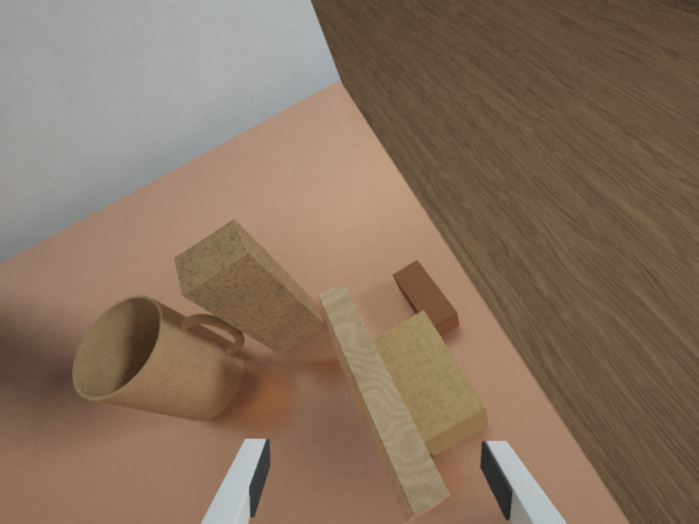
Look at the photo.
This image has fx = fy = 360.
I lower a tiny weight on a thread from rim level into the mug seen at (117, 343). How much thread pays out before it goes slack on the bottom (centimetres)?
approximately 12.7 centimetres
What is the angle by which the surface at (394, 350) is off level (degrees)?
approximately 0°
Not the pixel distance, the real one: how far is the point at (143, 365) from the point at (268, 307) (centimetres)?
approximately 17.8 centimetres
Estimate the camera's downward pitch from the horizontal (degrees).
approximately 54°
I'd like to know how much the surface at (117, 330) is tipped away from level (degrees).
approximately 90°
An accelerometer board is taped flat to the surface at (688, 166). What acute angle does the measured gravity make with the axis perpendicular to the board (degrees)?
approximately 0°
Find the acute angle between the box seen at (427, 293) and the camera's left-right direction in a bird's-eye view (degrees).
approximately 64°
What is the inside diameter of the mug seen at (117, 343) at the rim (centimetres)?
approximately 9.2 centimetres
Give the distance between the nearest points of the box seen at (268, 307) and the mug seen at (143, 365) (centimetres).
approximately 1.2 centimetres
